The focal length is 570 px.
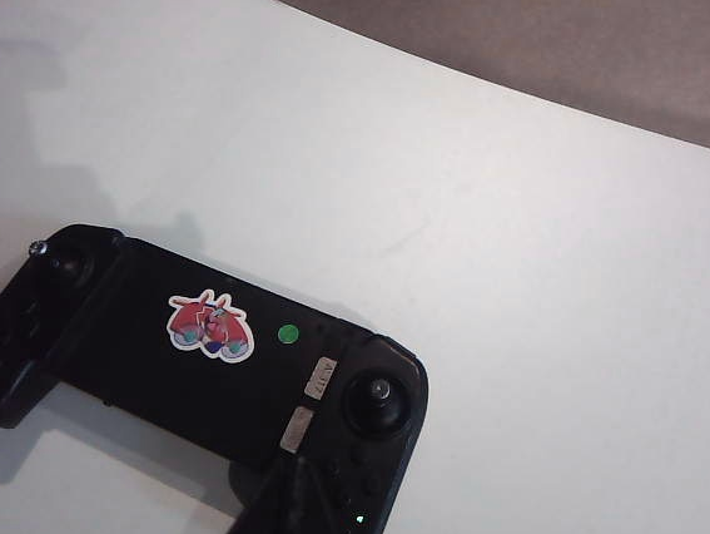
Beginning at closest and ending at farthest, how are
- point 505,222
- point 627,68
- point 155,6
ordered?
point 505,222, point 155,6, point 627,68

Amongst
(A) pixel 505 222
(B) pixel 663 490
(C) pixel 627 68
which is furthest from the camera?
(C) pixel 627 68

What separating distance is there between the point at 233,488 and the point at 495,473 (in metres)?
0.123

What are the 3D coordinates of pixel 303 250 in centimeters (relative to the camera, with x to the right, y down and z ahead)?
(-2.9, -0.9, 31.6)

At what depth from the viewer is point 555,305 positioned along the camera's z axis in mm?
290

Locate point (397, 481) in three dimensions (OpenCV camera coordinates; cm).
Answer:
(1.7, 8.7, 23.2)

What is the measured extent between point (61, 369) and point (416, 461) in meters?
0.170

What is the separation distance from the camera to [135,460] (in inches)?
11.18

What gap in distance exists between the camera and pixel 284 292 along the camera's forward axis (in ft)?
1.011

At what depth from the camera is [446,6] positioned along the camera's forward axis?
3.796 feet

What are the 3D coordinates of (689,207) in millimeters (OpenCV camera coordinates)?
(174, -31, 300)

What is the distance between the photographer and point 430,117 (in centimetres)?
33.8

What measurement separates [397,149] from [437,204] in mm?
43

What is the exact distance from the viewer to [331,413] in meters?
0.240

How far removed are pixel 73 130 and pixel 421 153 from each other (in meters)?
0.221

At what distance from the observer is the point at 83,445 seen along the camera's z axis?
0.949 ft

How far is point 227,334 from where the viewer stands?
10.52 inches

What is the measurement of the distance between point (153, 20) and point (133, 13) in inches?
0.70

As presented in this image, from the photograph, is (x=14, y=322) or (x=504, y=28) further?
(x=504, y=28)

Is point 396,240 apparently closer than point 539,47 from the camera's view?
Yes

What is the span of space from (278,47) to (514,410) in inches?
10.33

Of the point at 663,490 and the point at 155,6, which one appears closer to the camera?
the point at 663,490

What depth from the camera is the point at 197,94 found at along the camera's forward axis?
1.188 feet
